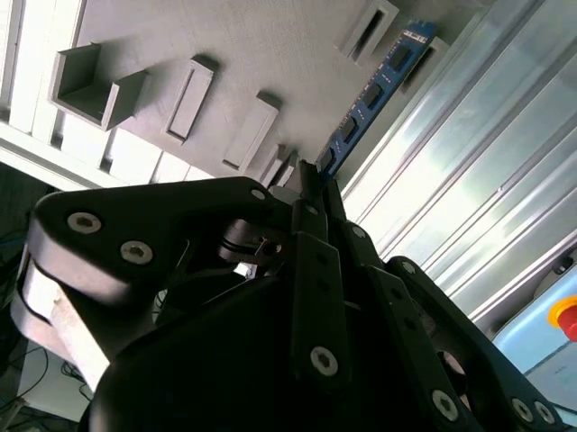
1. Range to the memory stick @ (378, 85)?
5.5 inches, roughly.
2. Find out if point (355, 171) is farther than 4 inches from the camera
yes
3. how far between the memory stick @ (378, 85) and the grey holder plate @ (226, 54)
The distance is about 5.0 inches.
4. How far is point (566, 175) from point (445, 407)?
About 10.8 inches.
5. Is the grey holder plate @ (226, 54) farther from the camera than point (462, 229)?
no
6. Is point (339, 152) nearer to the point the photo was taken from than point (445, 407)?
no
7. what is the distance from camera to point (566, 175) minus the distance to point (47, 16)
About 1.4 inches further away.
